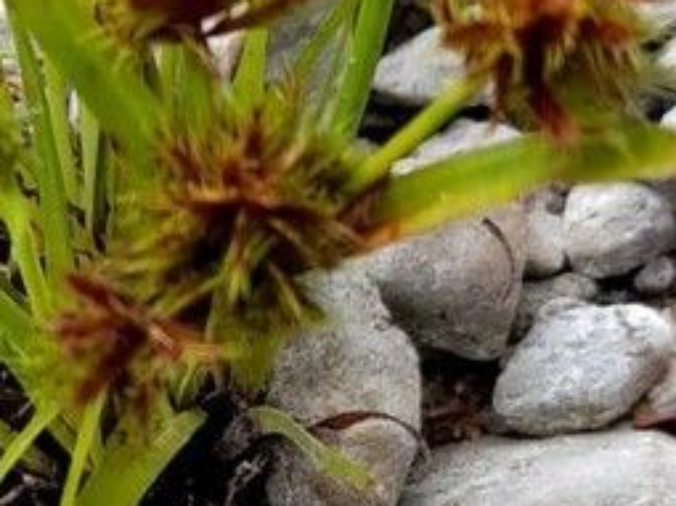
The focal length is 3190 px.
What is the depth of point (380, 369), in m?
0.304
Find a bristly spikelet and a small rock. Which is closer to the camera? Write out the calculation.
Bristly spikelet: pixel (237, 226), depth ≈ 24.7 cm
Small rock: pixel (345, 388), depth ≈ 30.1 cm
Depths: 24.7 < 30.1
Closer to the camera: bristly spikelet
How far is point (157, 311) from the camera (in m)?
0.247
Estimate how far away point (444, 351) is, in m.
0.319
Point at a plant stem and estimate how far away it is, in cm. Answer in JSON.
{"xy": [375, 1], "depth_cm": 27.1}
